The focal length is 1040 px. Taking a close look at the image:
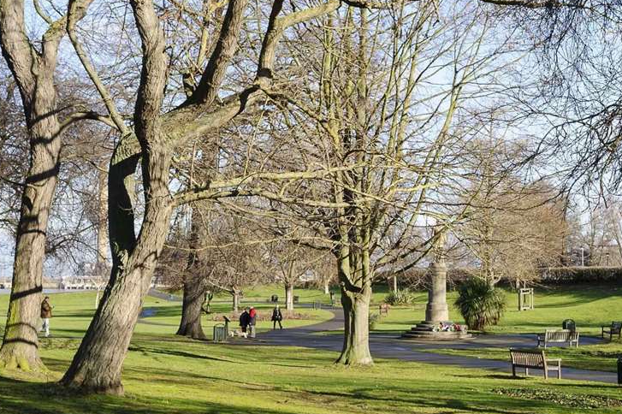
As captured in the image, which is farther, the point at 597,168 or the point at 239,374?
the point at 239,374

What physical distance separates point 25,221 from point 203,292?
29.1 metres

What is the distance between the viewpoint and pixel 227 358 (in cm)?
3231

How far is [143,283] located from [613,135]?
27.8 ft

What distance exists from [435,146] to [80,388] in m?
12.0

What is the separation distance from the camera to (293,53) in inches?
869

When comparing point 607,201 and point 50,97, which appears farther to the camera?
point 50,97

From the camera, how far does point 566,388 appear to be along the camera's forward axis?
23.9m

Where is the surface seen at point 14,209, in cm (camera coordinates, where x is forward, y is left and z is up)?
(2881, 774, -8)

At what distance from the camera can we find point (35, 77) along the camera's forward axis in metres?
18.2

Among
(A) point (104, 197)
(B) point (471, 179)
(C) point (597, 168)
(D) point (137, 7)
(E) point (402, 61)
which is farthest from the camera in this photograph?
(A) point (104, 197)

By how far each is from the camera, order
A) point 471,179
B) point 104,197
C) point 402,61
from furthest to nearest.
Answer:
point 104,197 > point 402,61 > point 471,179

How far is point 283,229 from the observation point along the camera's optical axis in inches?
960

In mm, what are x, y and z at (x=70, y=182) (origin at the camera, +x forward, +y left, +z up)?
(32164, 7033, 697)

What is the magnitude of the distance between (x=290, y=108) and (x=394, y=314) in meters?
52.6

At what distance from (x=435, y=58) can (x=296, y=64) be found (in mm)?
7360

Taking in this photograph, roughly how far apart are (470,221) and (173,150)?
10.9 m

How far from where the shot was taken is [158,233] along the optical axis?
1547 centimetres

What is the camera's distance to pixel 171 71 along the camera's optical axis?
2123 centimetres

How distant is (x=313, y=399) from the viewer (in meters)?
19.8

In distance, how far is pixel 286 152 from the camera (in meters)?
21.0

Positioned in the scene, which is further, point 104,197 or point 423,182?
point 104,197

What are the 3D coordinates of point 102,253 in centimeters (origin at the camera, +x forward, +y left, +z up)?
(3536, 676, -156)
